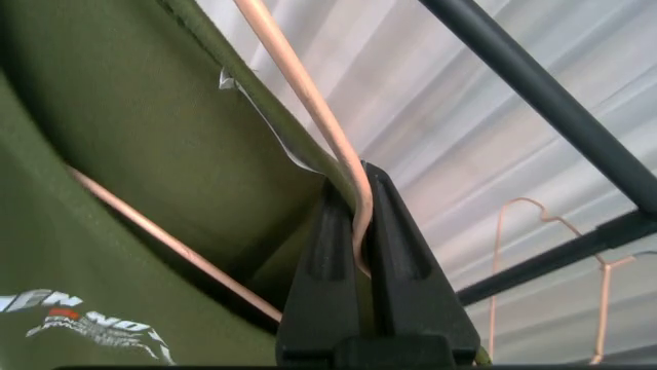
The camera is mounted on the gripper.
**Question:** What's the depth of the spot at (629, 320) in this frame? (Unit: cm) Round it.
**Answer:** Somewhere near 114 centimeters.

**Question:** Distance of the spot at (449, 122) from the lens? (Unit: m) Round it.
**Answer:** It's about 0.96 meters away.

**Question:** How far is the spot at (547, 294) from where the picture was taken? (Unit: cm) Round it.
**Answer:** It's about 120 centimeters away.

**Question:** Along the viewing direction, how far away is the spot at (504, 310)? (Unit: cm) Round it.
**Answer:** Somewhere near 131 centimeters.

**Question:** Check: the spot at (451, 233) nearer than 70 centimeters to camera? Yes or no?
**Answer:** no

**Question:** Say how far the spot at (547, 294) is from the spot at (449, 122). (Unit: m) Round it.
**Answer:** Approximately 0.78 meters.

